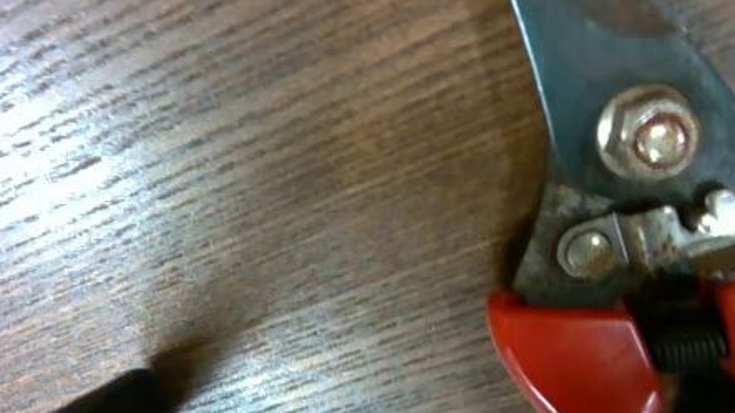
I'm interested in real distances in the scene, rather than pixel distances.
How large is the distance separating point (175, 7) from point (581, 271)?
7.0cm

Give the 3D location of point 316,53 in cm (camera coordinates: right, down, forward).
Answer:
(-0.7, -2.2, 7.8)

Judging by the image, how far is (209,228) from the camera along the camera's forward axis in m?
0.090

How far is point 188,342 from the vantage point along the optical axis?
98 millimetres

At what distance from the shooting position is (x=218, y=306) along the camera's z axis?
3.71 inches

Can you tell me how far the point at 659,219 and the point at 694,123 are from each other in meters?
0.014

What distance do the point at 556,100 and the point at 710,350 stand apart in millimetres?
43

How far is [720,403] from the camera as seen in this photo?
7.6 cm

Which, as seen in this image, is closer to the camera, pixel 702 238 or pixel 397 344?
pixel 702 238

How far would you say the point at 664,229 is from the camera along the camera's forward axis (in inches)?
2.89

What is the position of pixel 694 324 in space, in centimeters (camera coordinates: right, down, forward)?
(4.8, 1.7, 7.5)

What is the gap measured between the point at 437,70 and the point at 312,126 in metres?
0.020

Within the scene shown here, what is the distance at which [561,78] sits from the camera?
0.073 metres

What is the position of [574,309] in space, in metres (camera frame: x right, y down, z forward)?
(0.032, 0.016, 0.079)

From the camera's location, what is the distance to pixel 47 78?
84 mm

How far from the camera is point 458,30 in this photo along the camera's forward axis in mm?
75

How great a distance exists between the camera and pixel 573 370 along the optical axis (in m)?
0.078

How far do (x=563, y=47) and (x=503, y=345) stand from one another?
4.5cm

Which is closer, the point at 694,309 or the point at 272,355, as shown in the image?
the point at 694,309

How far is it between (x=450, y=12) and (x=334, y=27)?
1.7 centimetres
